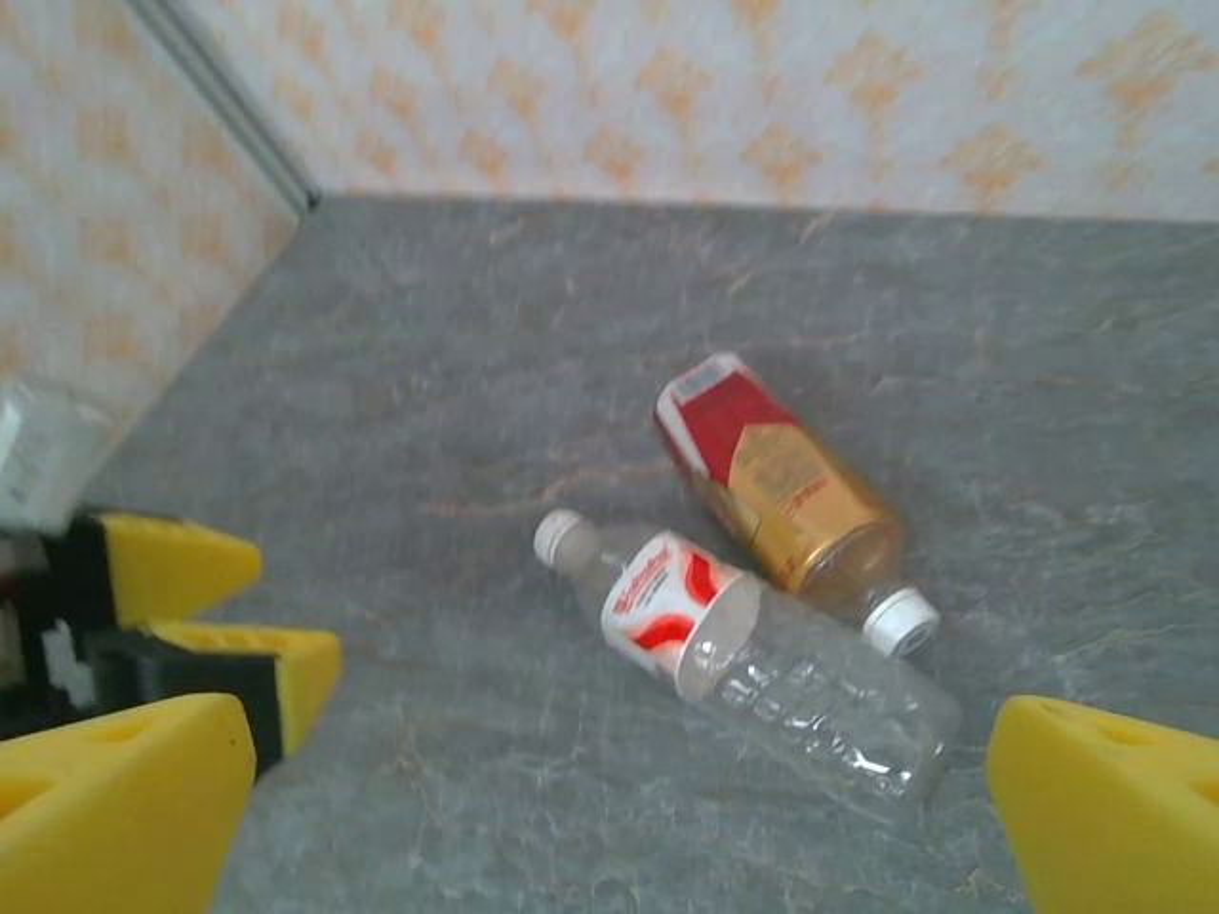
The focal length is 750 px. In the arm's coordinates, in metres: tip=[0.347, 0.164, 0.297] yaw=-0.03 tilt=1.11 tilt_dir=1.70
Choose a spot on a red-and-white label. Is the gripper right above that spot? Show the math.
Red-and-white label: pixel (669, 602)
Spot straight below the gripper: (828, 913)
Gap right in the picture ≈ -0.047 m
Gap up in the picture ≈ 0.122 m
Picture right, in the arm's axes = (cos(yaw), sin(yaw)) = (cos(-0.03), sin(-0.03)) = (1.000, -0.030)
Picture up, in the arm's axes = (-sin(yaw), cos(yaw)) = (0.030, 1.000)
Move = gap right · picture right + gap up · picture up = -0.047 · (1.000, -0.030) + 0.122 · (0.030, 1.000) = (-0.043, 0.123) m
New position = tip + move = (0.347, 0.164) + (-0.043, 0.123) = (0.304, 0.287) m
Distance to move = √((-0.043)² + 0.123²) = 0.130 m
Lined up (within 0.02 m)? 0.130 ≥ 0.02, so no
